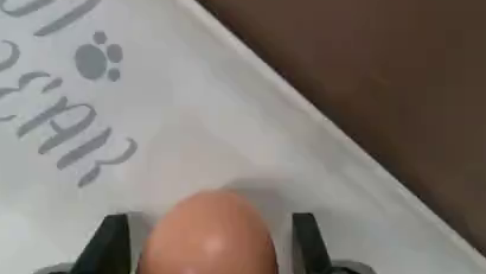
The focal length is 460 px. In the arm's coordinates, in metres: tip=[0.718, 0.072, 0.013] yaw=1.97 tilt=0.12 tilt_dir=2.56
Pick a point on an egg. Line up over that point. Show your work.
Egg: at (206, 262)
Where the gripper would land: (213, 230)
Offset right in the picture ~ -0.003 m
Offset up in the picture ~ 0.003 m
Picture right, in the arm's axes = (cos(yaw), sin(yaw)) = (cos(1.97), sin(1.97)) = (-0.389, 0.921)
Picture up, in the arm's axes = (-sin(yaw), cos(yaw)) = (-0.921, -0.389)
Move = offset right * picture right + offset up * picture up = -0.003 * (-0.389, 0.921) + 0.003 * (-0.921, -0.389) = (-0.002, -0.004) m
New position = tip + move = (0.718, 0.072) + (-0.002, -0.004) = (0.716, 0.068) m
Distance to move = sqrt((-0.002)**2 + (-0.004)**2) = 0.004 m
Lined up before moving (within 0.02 m)? 0.004 < 0.02, so yes
